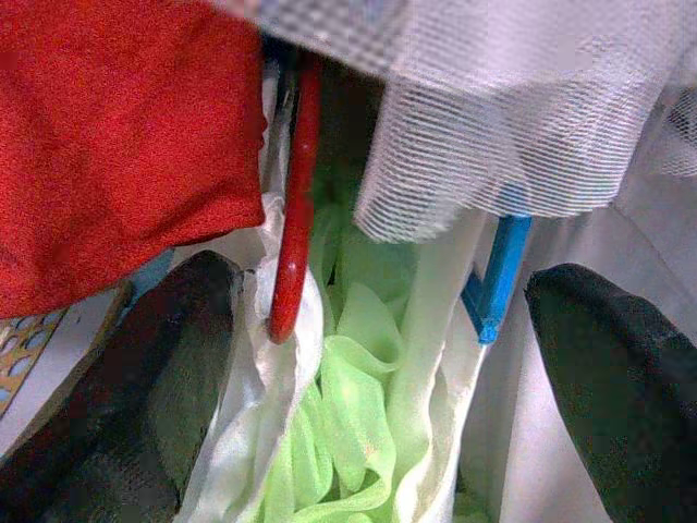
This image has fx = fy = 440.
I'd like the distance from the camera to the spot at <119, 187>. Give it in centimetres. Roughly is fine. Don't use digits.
eight centimetres
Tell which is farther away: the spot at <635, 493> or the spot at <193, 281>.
the spot at <193, 281>
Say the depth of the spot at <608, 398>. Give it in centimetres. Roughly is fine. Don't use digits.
seven centimetres
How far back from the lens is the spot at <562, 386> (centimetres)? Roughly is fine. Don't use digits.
nine centimetres
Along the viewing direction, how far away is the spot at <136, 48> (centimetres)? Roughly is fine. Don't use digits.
nine centimetres
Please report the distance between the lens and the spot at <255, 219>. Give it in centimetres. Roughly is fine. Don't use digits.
nine centimetres
